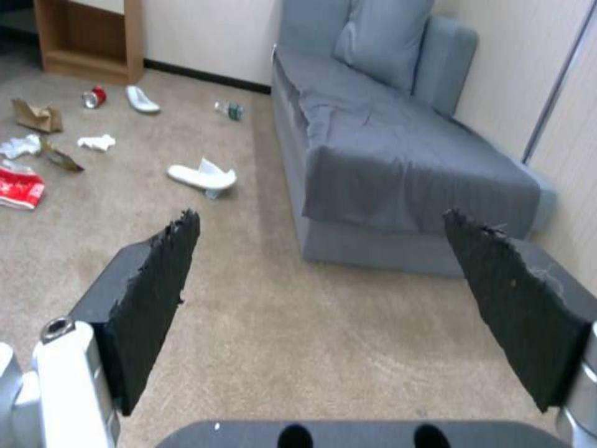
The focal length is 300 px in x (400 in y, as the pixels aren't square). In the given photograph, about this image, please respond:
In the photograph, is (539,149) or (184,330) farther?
(539,149)

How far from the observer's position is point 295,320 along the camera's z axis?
29.12 inches

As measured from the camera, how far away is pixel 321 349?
69.7cm

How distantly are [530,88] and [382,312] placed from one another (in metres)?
0.834

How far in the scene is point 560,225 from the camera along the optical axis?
0.937 meters

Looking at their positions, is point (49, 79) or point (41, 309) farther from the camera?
point (49, 79)

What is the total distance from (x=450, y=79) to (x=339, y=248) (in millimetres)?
903

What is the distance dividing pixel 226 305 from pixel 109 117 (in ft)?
3.325

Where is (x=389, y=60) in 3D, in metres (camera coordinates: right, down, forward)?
(0.449, -0.611, 1.503)

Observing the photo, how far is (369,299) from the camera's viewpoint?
0.852m

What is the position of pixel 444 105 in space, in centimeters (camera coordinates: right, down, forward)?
(67.5, -41.4, 140.0)

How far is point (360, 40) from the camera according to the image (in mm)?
1617

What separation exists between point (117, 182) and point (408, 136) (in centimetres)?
93.7

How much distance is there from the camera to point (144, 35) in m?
1.880

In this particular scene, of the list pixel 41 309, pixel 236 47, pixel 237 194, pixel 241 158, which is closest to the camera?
pixel 41 309

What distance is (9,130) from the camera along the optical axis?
42.02 inches

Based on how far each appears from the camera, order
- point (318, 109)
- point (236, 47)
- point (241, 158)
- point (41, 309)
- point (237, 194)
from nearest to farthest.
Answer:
point (41, 309) → point (318, 109) → point (237, 194) → point (241, 158) → point (236, 47)

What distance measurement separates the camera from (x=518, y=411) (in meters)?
0.687

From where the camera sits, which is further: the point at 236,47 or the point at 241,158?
the point at 236,47

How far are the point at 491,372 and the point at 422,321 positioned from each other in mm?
180

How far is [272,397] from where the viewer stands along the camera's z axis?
590mm

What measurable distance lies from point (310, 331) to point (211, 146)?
86.0 cm

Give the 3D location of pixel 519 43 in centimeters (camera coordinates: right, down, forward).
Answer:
(81.6, -50.1, 111.6)
